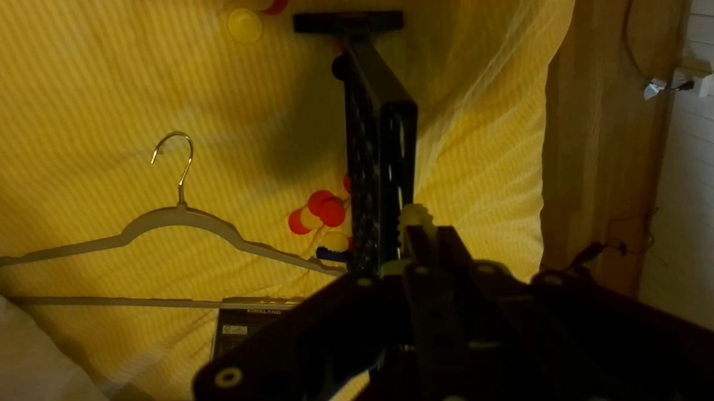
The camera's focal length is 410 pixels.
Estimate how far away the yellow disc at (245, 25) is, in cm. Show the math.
Actual size ≈ 2.9 cm
Edge pixels: (228, 25), (262, 25)
Apparent size = 262 - 228 = 34 px
Distance = focal length · actual size / apparent size = 410 · 2.9 / 34 = 35.0 cm
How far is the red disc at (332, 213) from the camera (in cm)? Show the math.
Actual size ≈ 3.2 cm
Edge pixels: (327, 200), (337, 226)
Apparent size = √((337 - 327)² + (226 - 200)²) = 28 px
Distance = focal length · actual size / apparent size = 410 · 3.2 / 28 = 46.9 cm
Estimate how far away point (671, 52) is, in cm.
137.6
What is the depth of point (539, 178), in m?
0.536
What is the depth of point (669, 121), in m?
1.532
